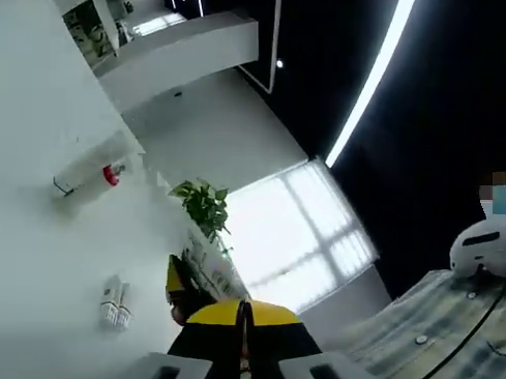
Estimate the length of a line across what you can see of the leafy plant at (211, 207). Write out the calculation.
Physical size ≈ 34.4 cm
Edge pixels: (189, 180), (225, 224)
Size in the image = sqrt((225 - 189)^2 + (224 - 180)^2) = 57 px
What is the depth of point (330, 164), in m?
2.597
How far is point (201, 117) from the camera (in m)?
3.206
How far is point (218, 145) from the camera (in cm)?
305.4
